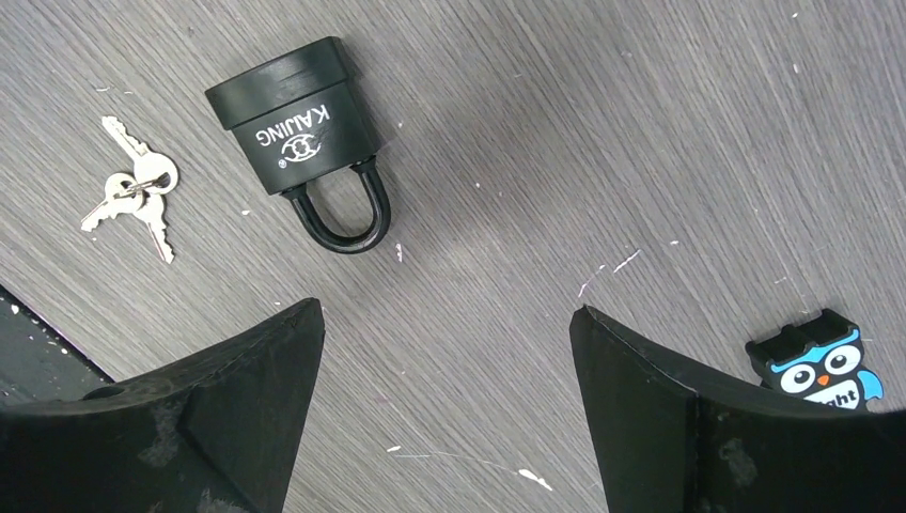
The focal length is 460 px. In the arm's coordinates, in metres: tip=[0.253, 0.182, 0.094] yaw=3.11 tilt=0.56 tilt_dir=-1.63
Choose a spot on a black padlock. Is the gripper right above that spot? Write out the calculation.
Black padlock: at (287, 106)
Going straight down, the gripper lands at: (446, 238)
Offset right in the image ≈ -0.062 m
Offset up in the image ≈ 0.062 m
Image right, in the arm's axes = (cos(yaw), sin(yaw)) = (cos(3.11), sin(3.11)) = (-1.000, 0.032)
Image up, in the arm's axes = (-sin(yaw), cos(yaw)) = (-0.032, -1.000)
Move = offset right × image right + offset up × image up = -0.062 × (-1.000, 0.032) + 0.062 × (-0.032, -1.000) = (0.060, -0.064) m
Target = tip + move = (0.253, 0.182) + (0.060, -0.064) = (0.313, 0.118) m
Distance to move = √(0.060² + (-0.064)²) = 0.088 m
Lined up (within 0.02 m)? 0.088 ≥ 0.02, so no
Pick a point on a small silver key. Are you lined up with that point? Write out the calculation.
Small silver key: at (149, 214)
Going straight down, the gripper lands at: (446, 238)
Offset right in the image ≈ -0.143 m
Offset up in the image ≈ 0.012 m
Image right, in the arm's axes = (cos(yaw), sin(yaw)) = (cos(3.11), sin(3.11)) = (-1.000, 0.032)
Image up, in the arm's axes = (-sin(yaw), cos(yaw)) = (-0.032, -1.000)
Move = offset right × image right + offset up × image up = -0.143 × (-1.000, 0.032) + 0.012 × (-0.032, -1.000) = (0.143, -0.017) m
Target = tip + move = (0.253, 0.182) + (0.143, -0.017) = (0.396, 0.165) m
Distance to move = √(0.143² + (-0.017)²) = 0.144 m
Lined up (within 0.02 m)? 0.144 ≥ 0.02, so no
